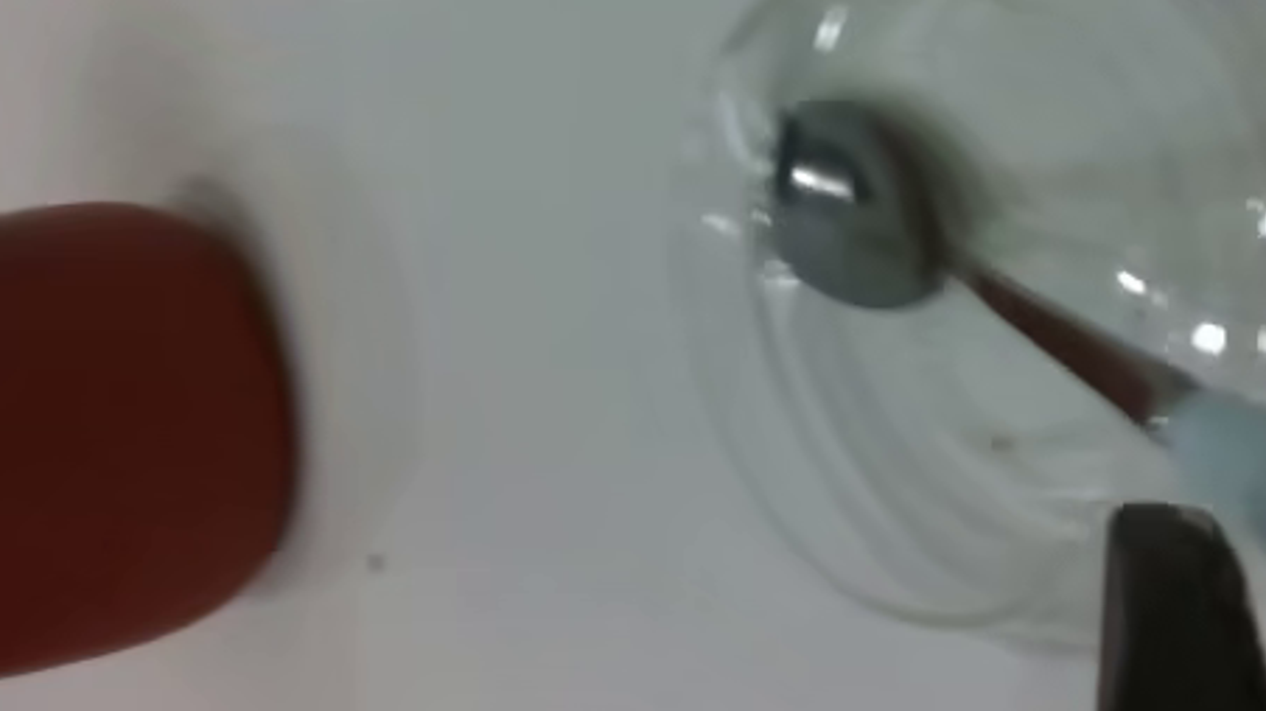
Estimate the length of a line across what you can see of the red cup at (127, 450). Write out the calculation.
Real size ~ 8.7 cm
Opposite edges: (127, 208), (127, 645)
Apparent size = 645 - 208 = 437 px
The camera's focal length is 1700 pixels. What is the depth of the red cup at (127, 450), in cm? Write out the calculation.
Depth = focal length * real size / apparent size = 1700 * 8.7 / 437 = 33.8 cm
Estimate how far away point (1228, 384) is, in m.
0.178
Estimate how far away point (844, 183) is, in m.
0.208
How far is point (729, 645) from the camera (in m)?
0.249
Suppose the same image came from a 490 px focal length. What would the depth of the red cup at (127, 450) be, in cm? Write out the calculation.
Depth = focal length * real size / apparent size = 490 * 8.7 / 437 = 9.8 cm
